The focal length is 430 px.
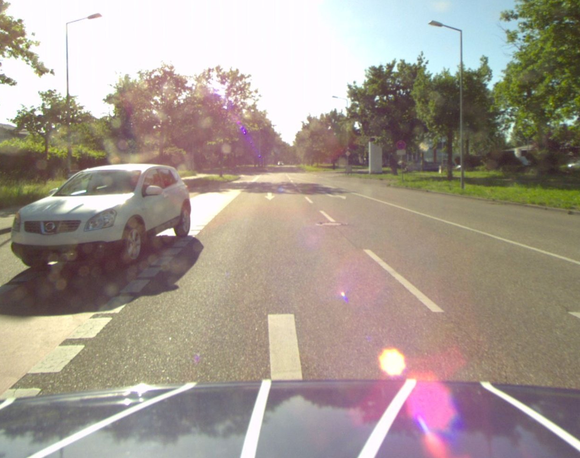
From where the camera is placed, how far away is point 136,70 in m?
43.1

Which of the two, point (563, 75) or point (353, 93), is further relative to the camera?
point (353, 93)

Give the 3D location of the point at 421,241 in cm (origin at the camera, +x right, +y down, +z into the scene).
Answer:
(276, 21, 934)

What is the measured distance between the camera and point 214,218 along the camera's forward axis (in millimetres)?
13013

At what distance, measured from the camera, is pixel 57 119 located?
804 inches

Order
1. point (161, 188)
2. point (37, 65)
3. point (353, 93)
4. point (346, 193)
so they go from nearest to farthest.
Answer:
point (161, 188) → point (37, 65) → point (346, 193) → point (353, 93)

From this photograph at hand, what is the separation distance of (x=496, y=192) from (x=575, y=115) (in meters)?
4.52

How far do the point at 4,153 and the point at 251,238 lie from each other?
21500mm

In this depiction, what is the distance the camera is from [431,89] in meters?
26.8

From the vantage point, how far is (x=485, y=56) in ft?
84.0

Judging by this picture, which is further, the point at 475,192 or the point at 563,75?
the point at 475,192

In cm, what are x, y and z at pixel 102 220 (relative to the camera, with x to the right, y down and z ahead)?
(-272, -13, 607)

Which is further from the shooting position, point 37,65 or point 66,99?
point 66,99

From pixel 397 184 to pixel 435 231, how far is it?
62.7 ft

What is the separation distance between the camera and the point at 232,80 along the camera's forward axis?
118 ft

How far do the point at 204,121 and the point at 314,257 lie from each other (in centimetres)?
3270

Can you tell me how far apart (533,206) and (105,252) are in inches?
595

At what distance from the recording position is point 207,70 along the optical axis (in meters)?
37.8

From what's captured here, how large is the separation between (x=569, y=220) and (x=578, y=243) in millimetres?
4329

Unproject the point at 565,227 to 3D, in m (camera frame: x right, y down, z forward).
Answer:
(7.20, -0.12, 11.74)

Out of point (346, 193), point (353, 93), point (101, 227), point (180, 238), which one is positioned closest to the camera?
point (101, 227)

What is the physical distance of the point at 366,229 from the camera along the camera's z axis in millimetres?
10656

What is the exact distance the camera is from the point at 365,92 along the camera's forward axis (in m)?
34.6
